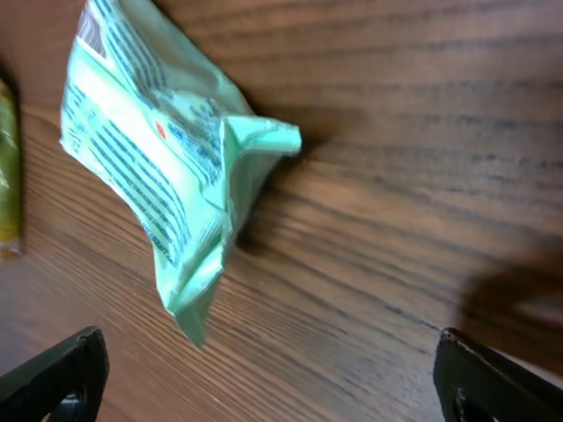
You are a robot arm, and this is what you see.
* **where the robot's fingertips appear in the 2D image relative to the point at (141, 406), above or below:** above
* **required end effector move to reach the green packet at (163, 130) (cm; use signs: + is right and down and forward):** [-3.0, -4.6, 3.6]
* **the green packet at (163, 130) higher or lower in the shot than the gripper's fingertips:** higher
